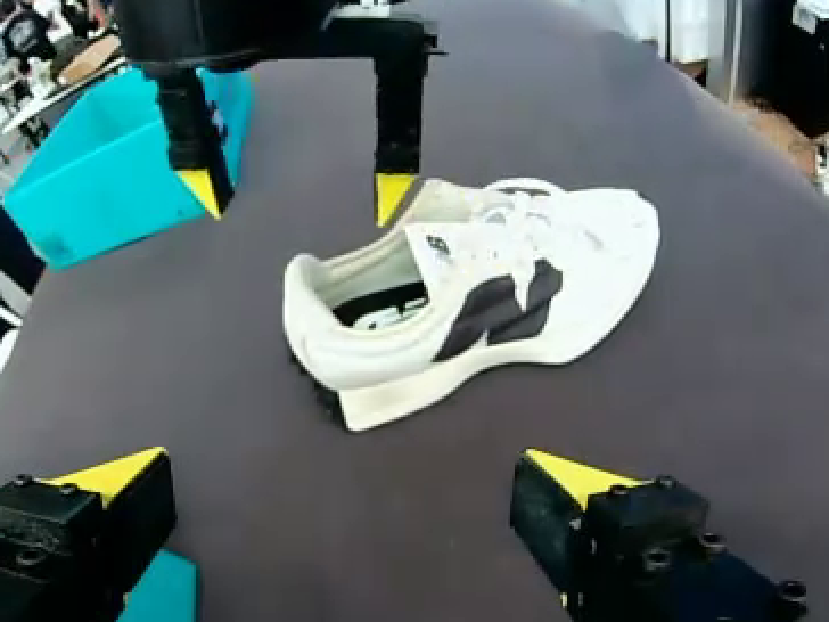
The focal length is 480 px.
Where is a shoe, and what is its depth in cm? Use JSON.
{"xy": [499, 274], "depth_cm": 27.6}
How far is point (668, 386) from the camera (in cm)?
27.2
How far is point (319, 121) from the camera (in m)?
0.661
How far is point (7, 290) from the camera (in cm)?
235.2
